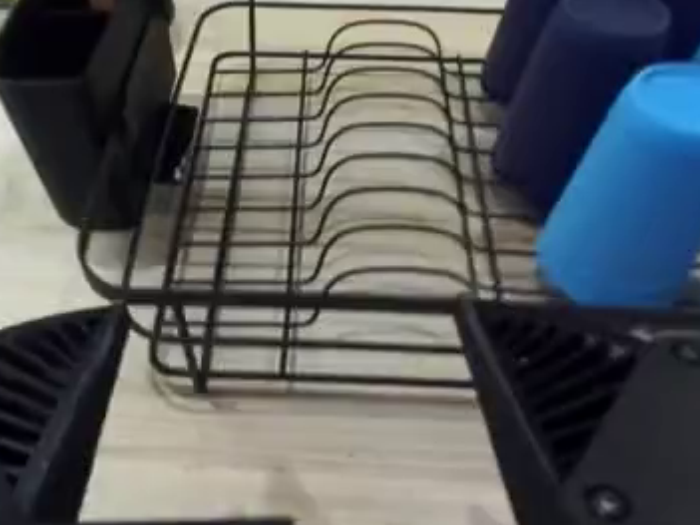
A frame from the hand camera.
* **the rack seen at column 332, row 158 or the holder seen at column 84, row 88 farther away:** The rack
